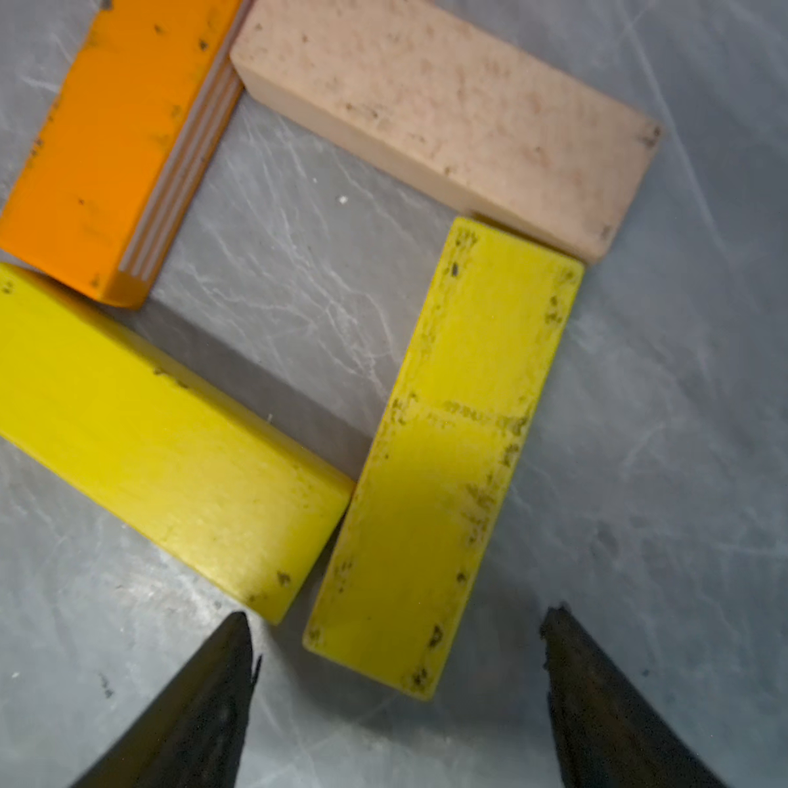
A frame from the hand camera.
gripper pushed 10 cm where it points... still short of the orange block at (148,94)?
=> No.
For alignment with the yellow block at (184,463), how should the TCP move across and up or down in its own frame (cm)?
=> 4.6 left / 3.3 up
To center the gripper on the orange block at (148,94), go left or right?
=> left
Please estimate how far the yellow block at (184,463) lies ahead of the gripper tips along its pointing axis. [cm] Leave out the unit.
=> 1.2
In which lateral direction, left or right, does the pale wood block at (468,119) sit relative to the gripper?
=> right
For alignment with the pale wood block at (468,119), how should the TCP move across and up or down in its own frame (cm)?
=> 1.3 right / 9.3 up
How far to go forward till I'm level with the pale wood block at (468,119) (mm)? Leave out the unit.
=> 43
